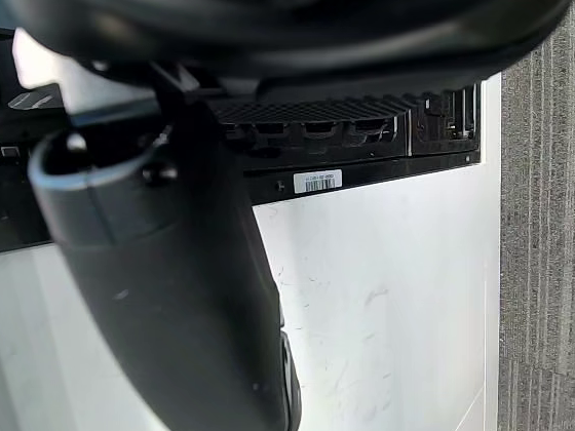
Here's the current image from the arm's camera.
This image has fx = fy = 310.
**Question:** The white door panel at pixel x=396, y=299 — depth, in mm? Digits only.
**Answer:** 320

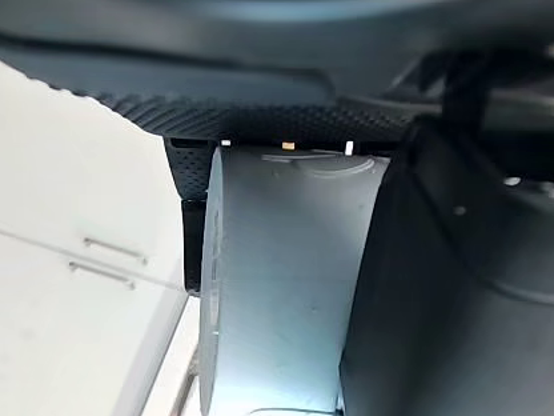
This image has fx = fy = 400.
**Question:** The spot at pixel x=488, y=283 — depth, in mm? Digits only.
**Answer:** 42

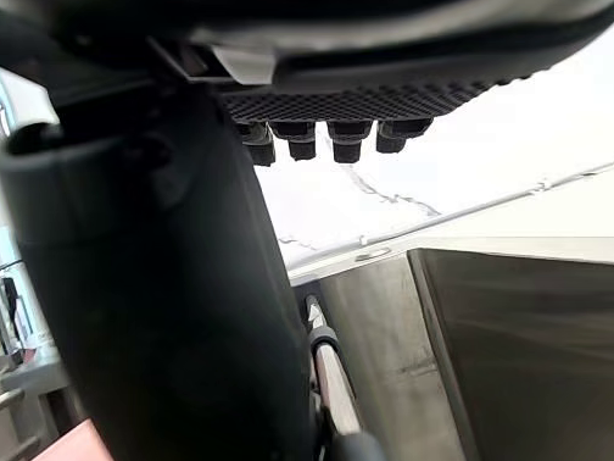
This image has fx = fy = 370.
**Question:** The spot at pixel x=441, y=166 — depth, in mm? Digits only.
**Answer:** 408

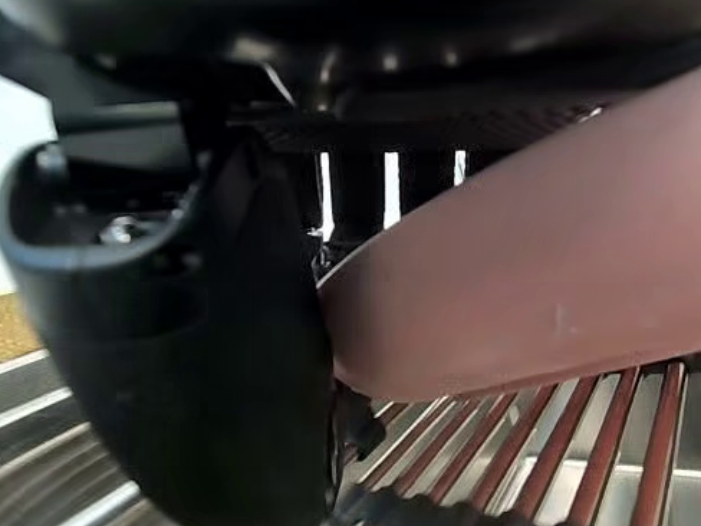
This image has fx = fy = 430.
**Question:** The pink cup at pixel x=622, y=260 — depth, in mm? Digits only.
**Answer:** 78

